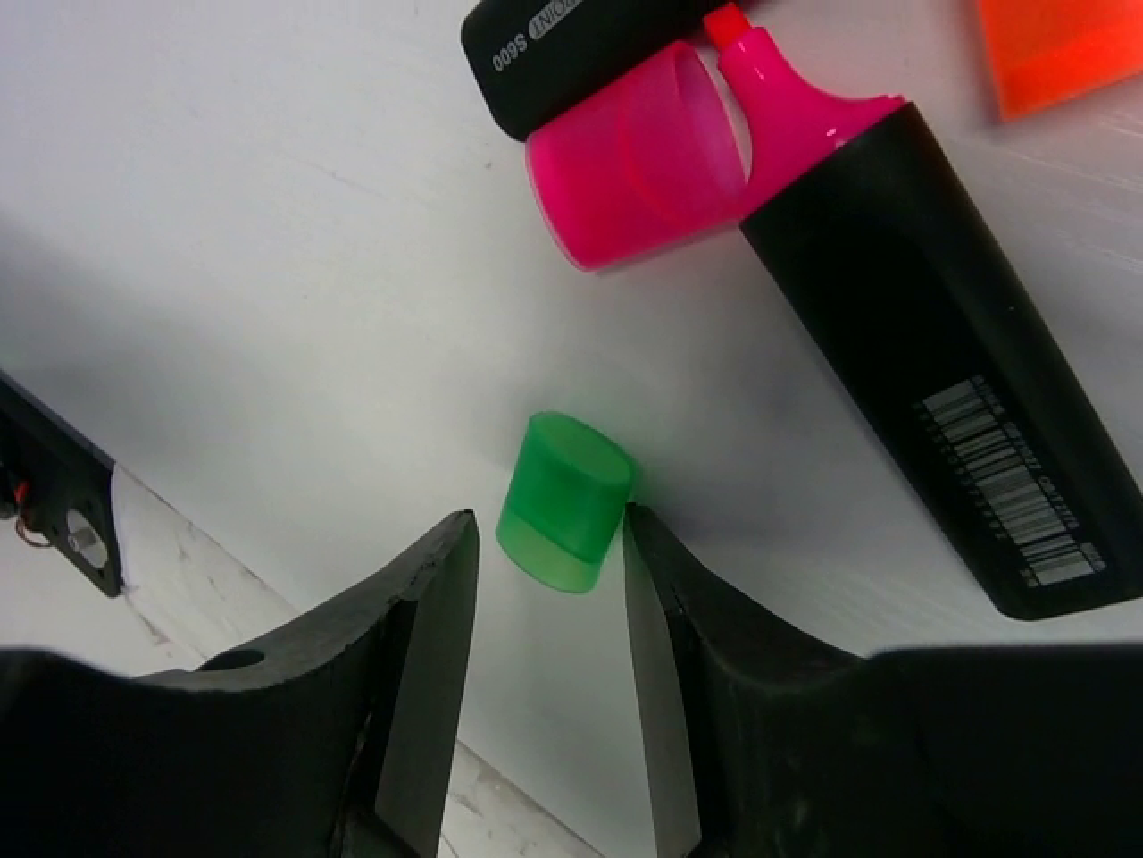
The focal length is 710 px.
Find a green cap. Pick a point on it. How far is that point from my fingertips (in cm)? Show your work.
Where the fingertips would meet: at (550, 525), depth: about 14.9 cm
Green cap: at (574, 481), depth: about 14.0 cm
Forward = object depth - fingertip depth = 14.0 - 14.9 = -0.9 cm
Right of the fingertips: about 0.5 cm
Down from the fingertips: about -1.0 cm
Straight-line distance = sqrt(forward^2 + right^2 + down^2) = sqrt((-0.9)^2 + 0.5^2 + (-1.0)^2) = 1.4 cm
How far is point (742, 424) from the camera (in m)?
0.129
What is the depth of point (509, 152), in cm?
13.6
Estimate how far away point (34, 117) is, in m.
0.228
